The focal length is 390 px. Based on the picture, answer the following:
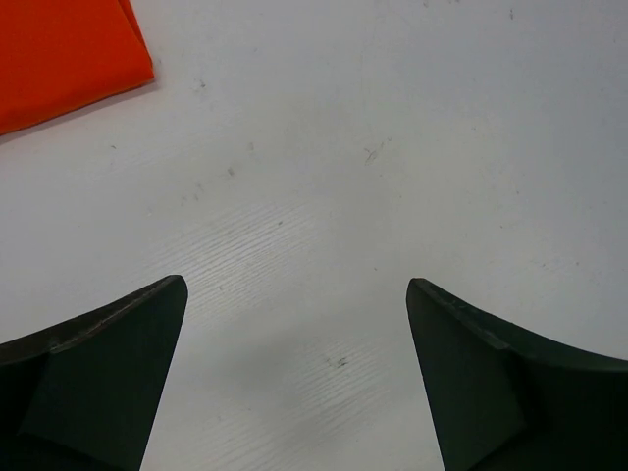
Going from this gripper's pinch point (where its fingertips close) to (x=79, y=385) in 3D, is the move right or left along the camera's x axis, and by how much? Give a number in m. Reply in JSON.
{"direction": "left", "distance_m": 0.045}

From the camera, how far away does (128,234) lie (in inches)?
12.56

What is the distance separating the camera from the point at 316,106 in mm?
354

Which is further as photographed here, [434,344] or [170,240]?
[170,240]

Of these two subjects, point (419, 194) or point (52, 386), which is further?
point (419, 194)

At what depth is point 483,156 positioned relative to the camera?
14.43 inches

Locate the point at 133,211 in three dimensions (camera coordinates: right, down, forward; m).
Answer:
(-0.149, -0.026, 0.322)

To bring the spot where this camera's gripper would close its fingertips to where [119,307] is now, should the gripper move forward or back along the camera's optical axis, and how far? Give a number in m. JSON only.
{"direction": "back", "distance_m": 0.042}

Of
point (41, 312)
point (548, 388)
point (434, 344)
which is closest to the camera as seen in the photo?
point (548, 388)

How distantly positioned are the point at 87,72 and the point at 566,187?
445 millimetres

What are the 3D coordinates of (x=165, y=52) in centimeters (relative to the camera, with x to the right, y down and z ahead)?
(-13.2, -17.2, 34.5)

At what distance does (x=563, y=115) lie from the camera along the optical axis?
384 mm

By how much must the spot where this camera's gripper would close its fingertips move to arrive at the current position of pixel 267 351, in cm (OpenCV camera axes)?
(-3.0, 7.4, 16.8)

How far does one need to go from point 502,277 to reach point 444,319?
0.279 metres

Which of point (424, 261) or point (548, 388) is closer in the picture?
point (548, 388)

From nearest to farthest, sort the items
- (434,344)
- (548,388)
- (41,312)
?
(548,388)
(434,344)
(41,312)

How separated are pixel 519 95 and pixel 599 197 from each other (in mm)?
128

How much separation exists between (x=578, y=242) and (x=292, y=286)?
27.8cm

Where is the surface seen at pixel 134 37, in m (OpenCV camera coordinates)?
(-0.144, -0.168, 0.312)

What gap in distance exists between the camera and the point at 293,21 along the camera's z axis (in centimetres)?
36.4

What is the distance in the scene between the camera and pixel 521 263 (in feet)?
1.166

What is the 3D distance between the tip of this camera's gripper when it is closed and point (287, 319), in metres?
0.181

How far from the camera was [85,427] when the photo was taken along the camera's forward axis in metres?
0.085

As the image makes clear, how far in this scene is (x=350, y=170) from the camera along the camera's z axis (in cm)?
34.9

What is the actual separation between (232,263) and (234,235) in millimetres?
24

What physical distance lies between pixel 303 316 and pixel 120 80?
250 millimetres

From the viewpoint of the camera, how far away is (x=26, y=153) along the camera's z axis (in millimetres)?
319
